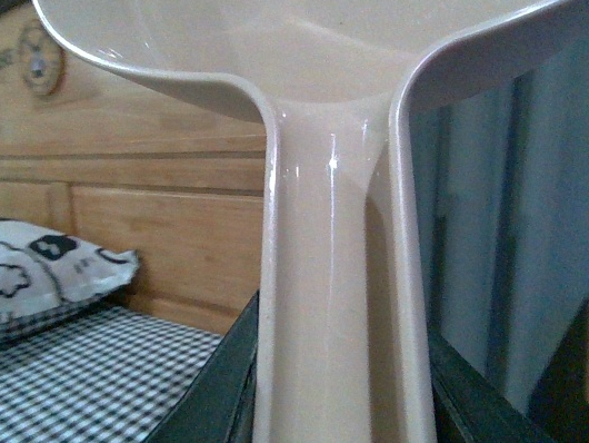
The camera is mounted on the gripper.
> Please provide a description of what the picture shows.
A glossy, pale pinkish-beige object with a flared end fills the foreground, with a bed with checked bedding, a patterned pillow, a wooden headboard and a blue-grey curtain behind it.
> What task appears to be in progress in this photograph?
An object appears to be being held up or carried in a bedroom, although the exact purpose is not clear.
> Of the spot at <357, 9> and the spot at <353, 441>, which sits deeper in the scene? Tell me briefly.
Farther: the spot at <357, 9>
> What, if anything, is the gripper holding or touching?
The gripper appears to be holding a glossy, pale pinkish-beige object by a long handle-like part that flares out widely at one end.
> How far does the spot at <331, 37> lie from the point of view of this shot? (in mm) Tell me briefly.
I'd estimate 188mm.
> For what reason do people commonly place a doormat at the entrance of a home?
A doormat allows people to wipe dirt and moisture from their shoes before they enter.
